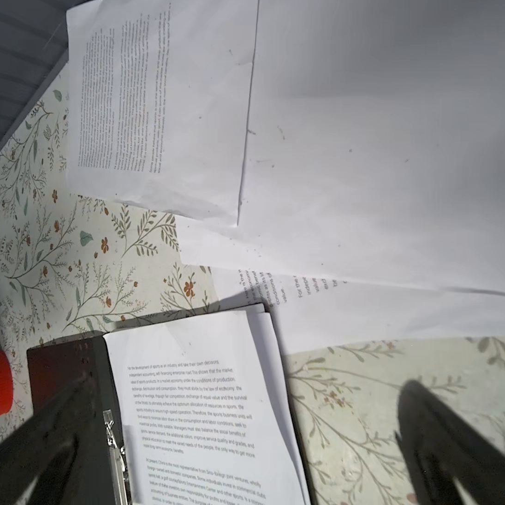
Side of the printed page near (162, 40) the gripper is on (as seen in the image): right
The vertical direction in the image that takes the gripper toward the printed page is up.
